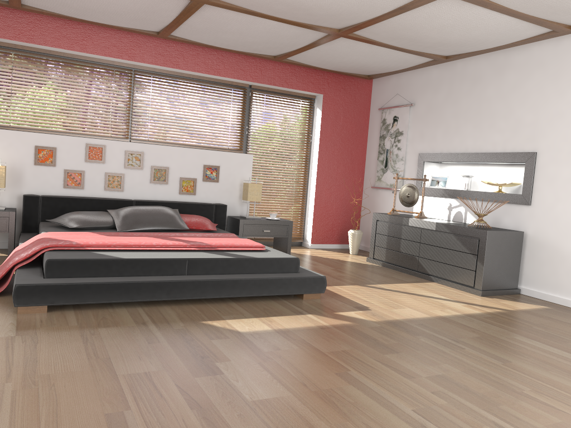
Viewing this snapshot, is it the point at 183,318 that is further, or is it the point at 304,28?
the point at 304,28

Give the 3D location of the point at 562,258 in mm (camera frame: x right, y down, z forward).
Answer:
(2494, 404, 4445)

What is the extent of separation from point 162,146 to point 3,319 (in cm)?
313

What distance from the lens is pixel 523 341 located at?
10.5 ft

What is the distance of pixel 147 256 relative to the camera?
351cm

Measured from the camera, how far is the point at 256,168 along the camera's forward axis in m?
6.59

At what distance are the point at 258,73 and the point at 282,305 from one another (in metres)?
3.56

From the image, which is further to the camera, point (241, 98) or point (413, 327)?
point (241, 98)

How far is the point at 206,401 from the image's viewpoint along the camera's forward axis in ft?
6.65

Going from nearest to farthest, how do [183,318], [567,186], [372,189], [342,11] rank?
[183,318] < [342,11] < [567,186] < [372,189]

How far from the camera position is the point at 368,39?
4898 millimetres

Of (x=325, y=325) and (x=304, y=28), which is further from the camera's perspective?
(x=304, y=28)

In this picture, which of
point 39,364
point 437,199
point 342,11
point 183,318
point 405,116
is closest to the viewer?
point 39,364

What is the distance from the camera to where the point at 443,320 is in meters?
3.59

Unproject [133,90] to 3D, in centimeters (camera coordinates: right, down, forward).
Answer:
(-177, -144, 576)

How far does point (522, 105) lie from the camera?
4.87m

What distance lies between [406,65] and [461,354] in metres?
3.90

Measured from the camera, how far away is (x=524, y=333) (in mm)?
3407

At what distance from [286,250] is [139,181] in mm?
1909

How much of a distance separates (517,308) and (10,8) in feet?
18.2

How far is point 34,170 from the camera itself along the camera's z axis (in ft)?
16.7

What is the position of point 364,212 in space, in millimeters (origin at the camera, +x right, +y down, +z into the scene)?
(1130, -28, 7082)

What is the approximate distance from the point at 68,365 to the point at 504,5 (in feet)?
12.4
